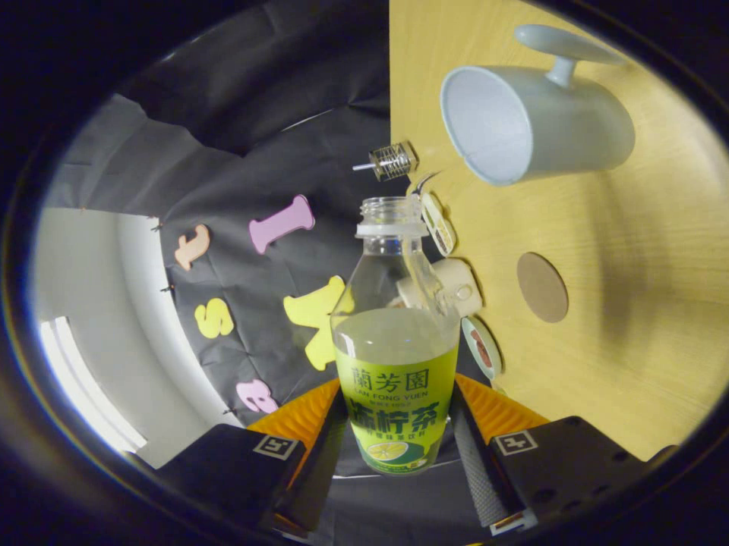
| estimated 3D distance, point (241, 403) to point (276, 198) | 47.2 inches |
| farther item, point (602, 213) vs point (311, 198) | Point (311, 198) |
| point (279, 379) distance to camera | 37.7 inches |
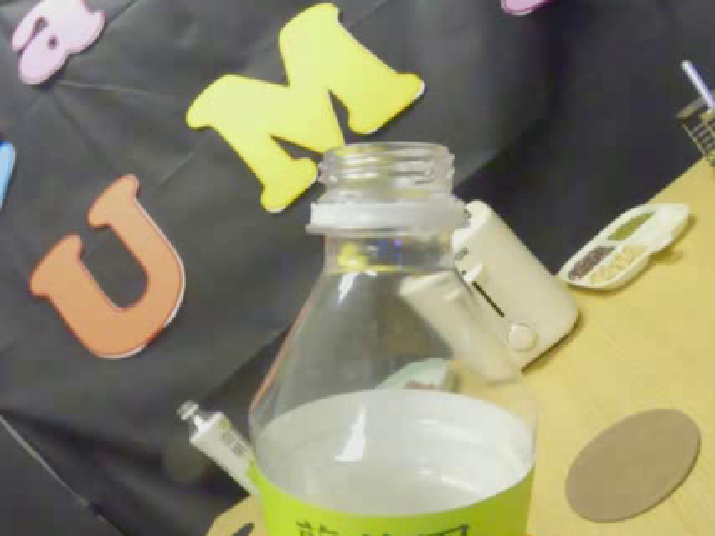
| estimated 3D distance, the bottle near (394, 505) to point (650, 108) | 34.8 inches |
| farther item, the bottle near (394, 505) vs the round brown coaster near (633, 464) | The round brown coaster |
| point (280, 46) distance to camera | 33.4 inches |
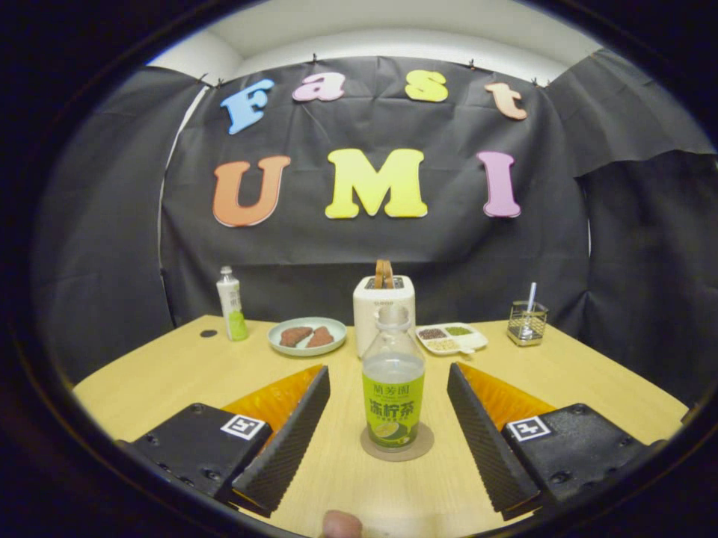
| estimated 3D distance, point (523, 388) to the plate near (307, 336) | 20.1 inches |
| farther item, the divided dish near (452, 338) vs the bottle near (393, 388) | The divided dish |
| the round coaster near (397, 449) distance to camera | 8.1 inches |
